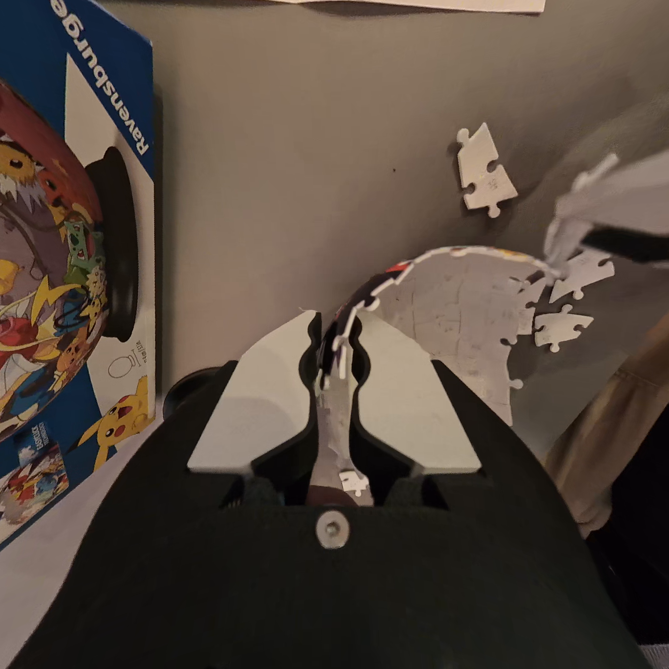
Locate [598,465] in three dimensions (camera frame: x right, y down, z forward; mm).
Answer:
(254, 126, 270)

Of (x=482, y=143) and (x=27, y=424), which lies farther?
(x=482, y=143)

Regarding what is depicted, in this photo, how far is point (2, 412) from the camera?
0.318 ft

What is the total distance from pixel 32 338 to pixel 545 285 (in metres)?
0.256

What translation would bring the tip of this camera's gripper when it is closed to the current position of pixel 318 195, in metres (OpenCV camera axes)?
(-0.009, -0.062, 0.003)

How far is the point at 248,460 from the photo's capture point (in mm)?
64

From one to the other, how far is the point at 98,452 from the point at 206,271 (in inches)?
4.32

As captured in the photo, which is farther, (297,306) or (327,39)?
(297,306)

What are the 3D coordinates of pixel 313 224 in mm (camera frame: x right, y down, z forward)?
(-11, -59, 152)

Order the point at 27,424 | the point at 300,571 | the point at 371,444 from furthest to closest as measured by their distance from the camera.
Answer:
the point at 27,424 → the point at 371,444 → the point at 300,571

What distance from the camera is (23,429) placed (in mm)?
106

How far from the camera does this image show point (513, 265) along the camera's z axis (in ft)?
0.445

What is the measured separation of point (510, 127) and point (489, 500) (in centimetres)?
16.8

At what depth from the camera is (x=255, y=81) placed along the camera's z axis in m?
0.123

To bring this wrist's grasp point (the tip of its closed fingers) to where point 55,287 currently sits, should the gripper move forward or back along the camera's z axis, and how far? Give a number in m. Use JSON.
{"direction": "back", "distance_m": 0.042}

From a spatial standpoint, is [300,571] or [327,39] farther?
[327,39]

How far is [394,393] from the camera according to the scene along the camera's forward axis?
0.081 m

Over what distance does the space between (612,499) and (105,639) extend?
0.430 metres

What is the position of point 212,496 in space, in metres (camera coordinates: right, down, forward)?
(-0.025, 0.033, 0.057)

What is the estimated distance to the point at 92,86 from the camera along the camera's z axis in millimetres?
91

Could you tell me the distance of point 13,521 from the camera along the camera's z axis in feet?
0.372

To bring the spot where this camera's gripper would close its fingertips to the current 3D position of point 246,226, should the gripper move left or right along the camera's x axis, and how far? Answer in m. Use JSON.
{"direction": "left", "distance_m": 0.047}

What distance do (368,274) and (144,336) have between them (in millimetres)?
129

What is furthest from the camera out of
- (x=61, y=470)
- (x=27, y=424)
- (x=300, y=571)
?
(x=61, y=470)

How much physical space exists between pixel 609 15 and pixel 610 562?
1.675 ft

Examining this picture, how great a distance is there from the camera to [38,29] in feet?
0.245

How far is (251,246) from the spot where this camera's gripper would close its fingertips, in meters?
0.061
